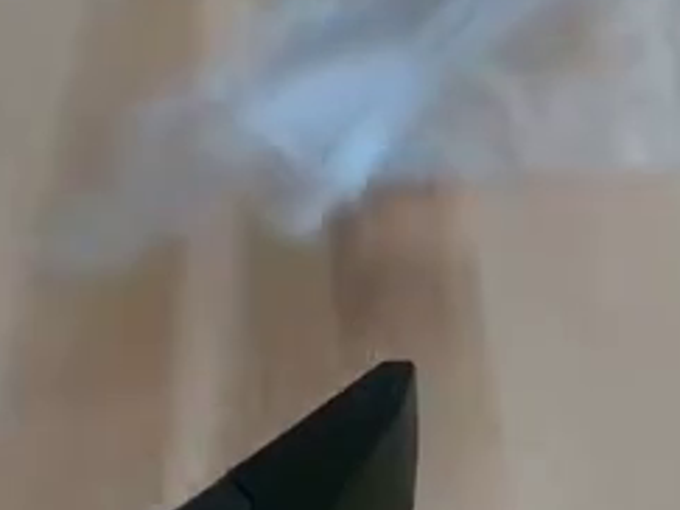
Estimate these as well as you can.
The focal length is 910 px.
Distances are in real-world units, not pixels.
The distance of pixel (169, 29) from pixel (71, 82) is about 4 cm.
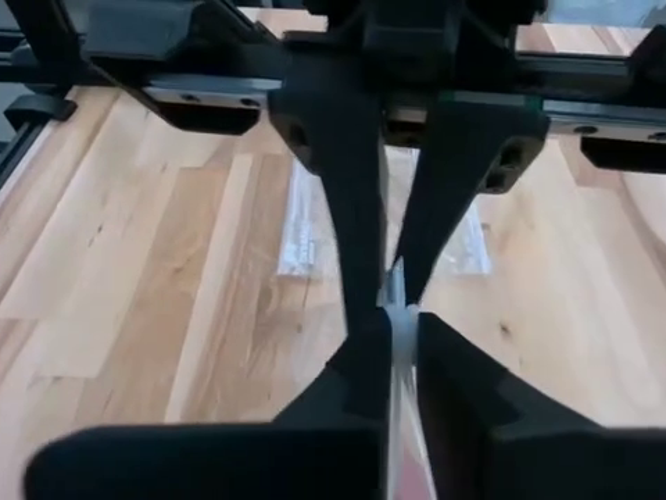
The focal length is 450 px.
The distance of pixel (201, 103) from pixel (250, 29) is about 3 cm.
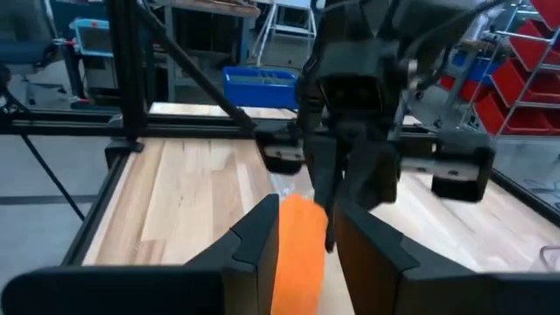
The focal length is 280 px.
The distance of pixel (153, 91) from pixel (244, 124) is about 192 cm.
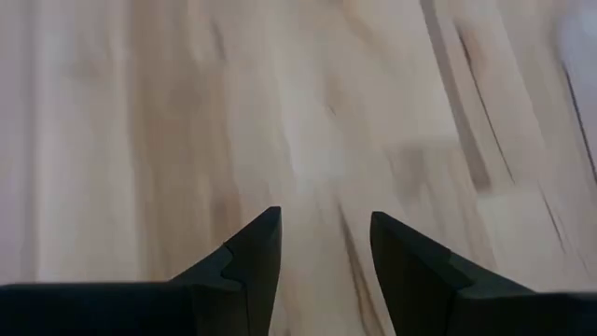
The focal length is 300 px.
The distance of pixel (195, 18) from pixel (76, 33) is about 7 cm.
